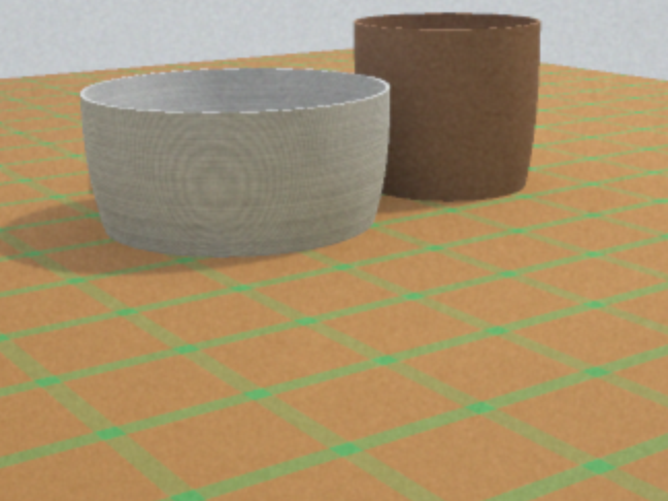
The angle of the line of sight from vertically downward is 74°.
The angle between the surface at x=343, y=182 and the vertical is 7°.
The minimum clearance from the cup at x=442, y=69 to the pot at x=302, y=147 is 0.3 inches.
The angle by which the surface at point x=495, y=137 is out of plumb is 5°.
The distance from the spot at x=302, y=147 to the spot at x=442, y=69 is 4.3 inches.
